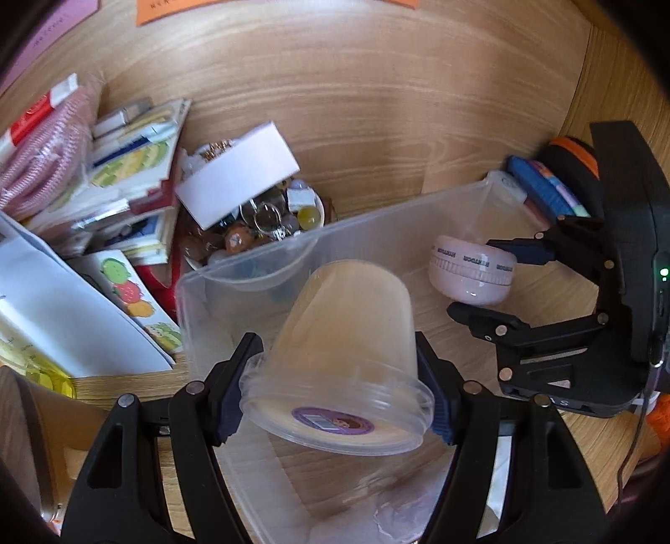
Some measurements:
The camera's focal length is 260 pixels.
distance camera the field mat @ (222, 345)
not found
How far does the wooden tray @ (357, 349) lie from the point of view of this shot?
not in this picture
